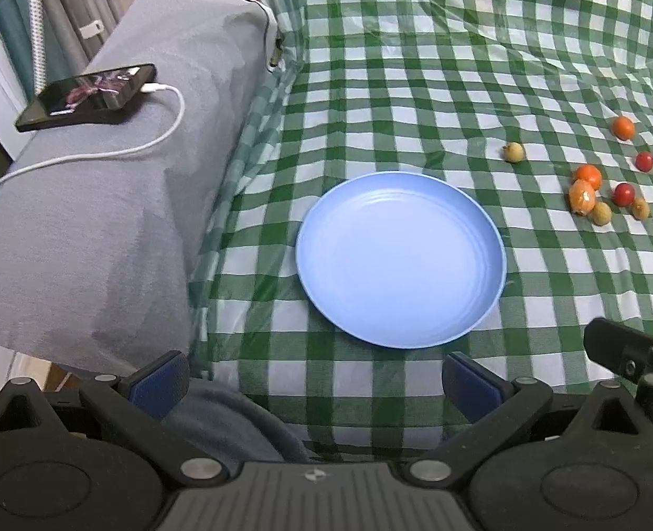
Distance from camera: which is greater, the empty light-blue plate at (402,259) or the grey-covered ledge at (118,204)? empty light-blue plate
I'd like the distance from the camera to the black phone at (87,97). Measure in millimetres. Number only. 288
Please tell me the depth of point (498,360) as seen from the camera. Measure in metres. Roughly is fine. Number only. 0.31
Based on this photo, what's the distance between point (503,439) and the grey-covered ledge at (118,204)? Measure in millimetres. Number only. 286
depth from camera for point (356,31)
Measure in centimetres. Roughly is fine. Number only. 56
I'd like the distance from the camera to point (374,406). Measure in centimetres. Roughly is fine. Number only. 31
